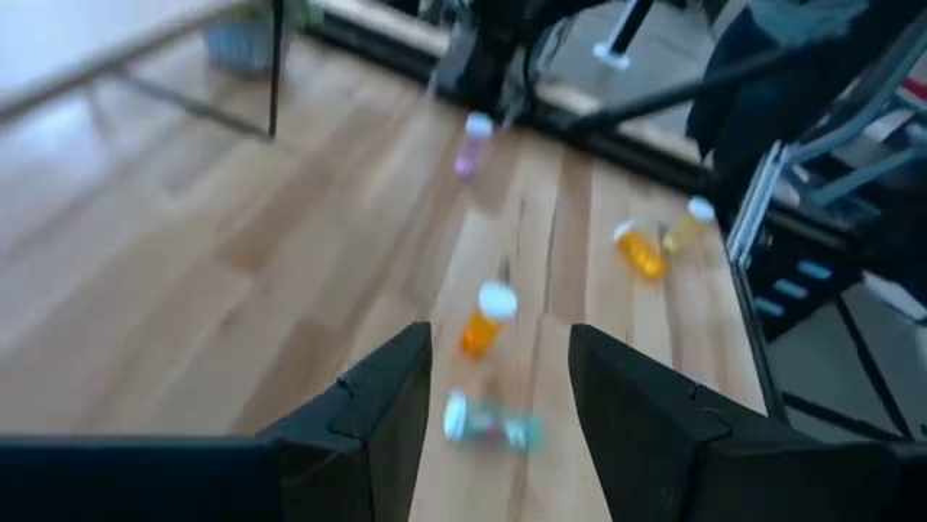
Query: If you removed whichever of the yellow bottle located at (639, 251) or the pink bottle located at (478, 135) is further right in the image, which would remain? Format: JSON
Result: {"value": "the pink bottle"}
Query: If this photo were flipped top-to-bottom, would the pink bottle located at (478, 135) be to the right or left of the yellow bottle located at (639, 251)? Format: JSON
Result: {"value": "left"}
